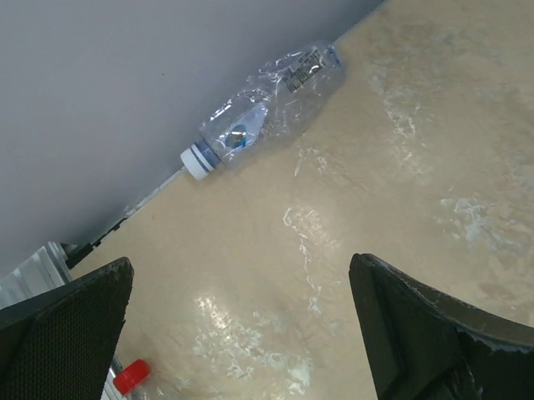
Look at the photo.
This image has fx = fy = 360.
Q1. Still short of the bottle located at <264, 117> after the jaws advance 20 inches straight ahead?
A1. no

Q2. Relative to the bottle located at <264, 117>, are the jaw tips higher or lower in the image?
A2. lower

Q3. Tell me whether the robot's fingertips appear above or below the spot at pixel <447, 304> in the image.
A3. above

